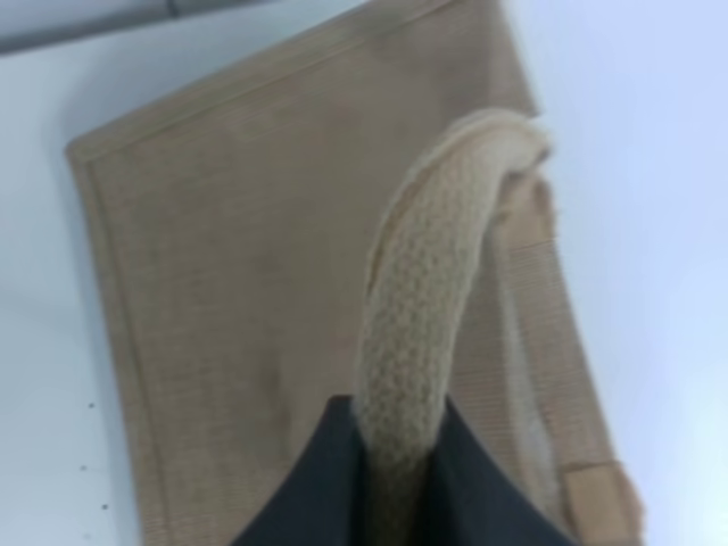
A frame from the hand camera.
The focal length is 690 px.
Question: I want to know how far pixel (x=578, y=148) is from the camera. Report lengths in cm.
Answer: About 28.4 cm.

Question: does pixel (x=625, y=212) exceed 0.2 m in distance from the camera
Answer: Yes.

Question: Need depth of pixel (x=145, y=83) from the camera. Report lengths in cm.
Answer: About 35.6 cm.

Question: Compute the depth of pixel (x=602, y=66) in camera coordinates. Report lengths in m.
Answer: About 0.285 m.

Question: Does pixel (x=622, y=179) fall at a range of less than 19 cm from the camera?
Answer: No.

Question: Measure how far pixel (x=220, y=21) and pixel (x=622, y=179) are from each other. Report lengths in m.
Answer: About 0.210 m.

